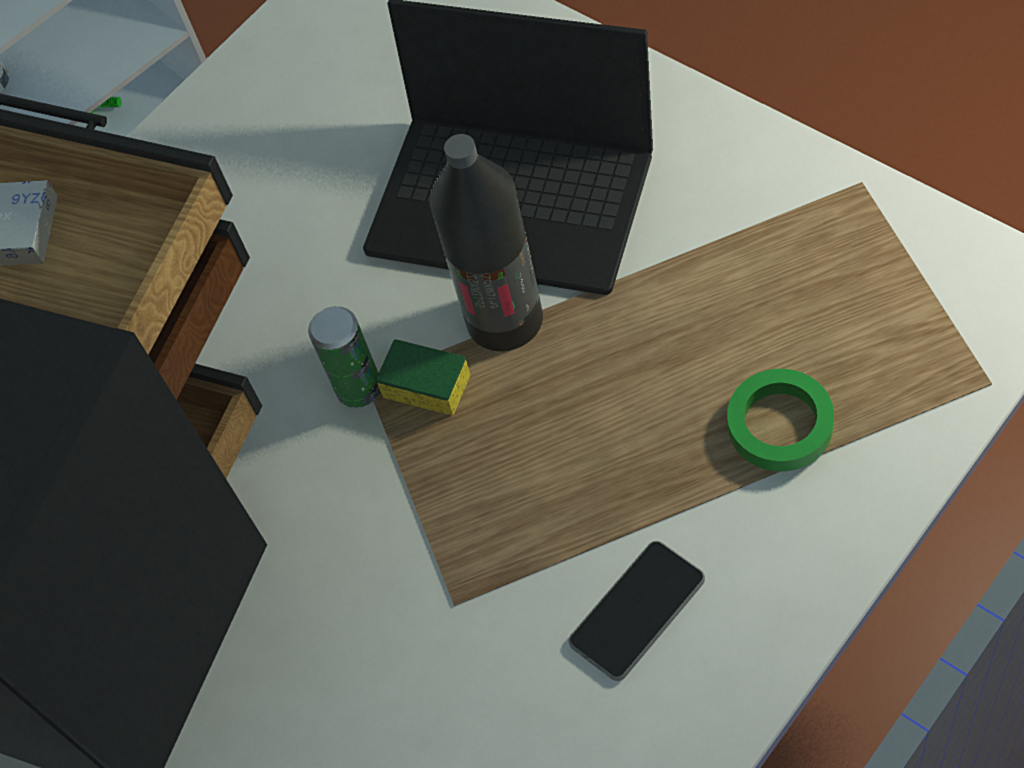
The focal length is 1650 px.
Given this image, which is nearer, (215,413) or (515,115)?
(215,413)

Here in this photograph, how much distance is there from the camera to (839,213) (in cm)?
187.5

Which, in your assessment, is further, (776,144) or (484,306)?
(776,144)

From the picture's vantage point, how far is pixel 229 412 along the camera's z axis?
1.676m

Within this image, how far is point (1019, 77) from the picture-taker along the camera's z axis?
9.206ft

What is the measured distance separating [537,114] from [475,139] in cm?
8.8

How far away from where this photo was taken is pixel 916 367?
1.763 m

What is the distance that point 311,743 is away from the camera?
1647 mm

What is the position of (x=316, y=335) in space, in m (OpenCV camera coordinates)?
(-0.204, -0.051, 1.727)

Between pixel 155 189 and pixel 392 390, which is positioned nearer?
pixel 155 189

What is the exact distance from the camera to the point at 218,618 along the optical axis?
169.3cm

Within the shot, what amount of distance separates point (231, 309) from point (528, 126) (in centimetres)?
41.2

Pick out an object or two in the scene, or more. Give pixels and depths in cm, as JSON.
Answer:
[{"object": "laptop", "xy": [528, 124], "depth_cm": 196.2}]

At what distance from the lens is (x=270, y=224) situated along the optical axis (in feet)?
6.505

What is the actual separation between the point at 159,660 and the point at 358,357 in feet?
1.246

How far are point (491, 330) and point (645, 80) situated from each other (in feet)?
1.089

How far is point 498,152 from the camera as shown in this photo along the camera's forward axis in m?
1.970

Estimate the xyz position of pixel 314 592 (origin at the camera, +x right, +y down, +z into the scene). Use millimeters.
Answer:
(-207, 218, 1730)
